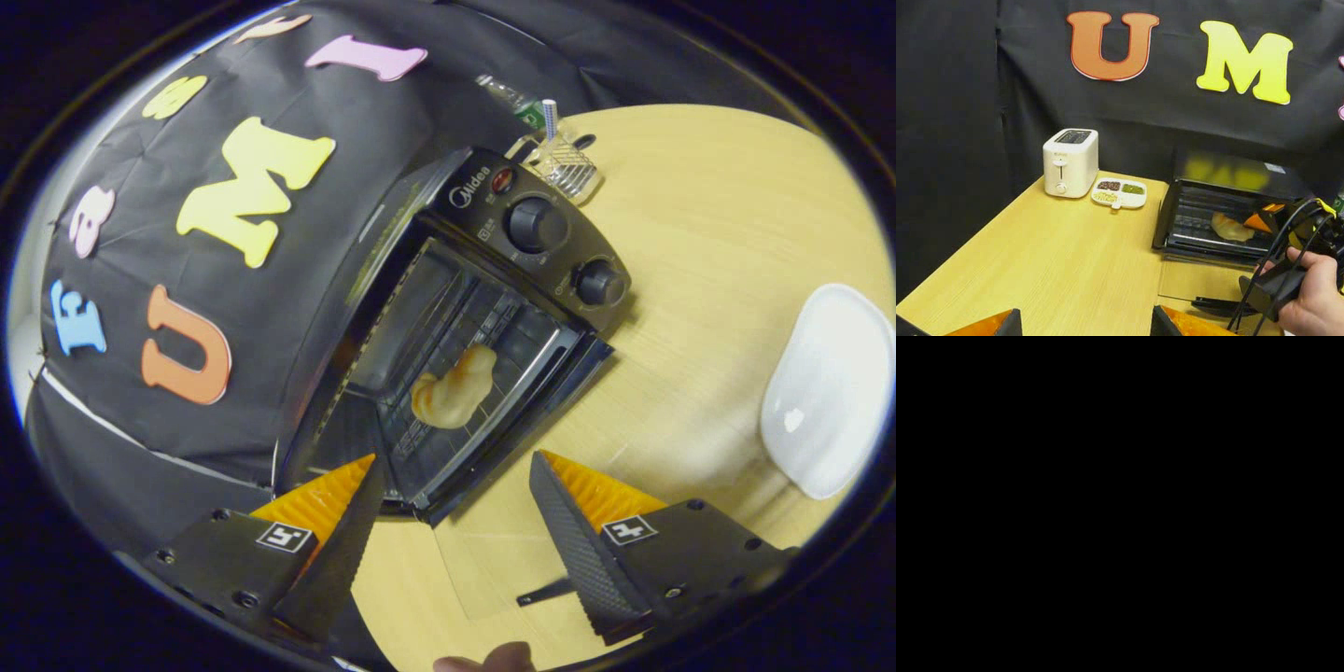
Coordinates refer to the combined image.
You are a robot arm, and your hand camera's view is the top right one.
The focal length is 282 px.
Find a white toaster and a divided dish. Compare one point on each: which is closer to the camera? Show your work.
White toaster: at (1070, 161), depth ≈ 66.6 cm
Divided dish: at (1120, 192), depth ≈ 73.6 cm
Depths: 66.6 < 73.6
Closer to the camera: white toaster
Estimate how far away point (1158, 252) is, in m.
0.55
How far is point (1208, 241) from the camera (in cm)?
51.9
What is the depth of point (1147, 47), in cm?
76.6
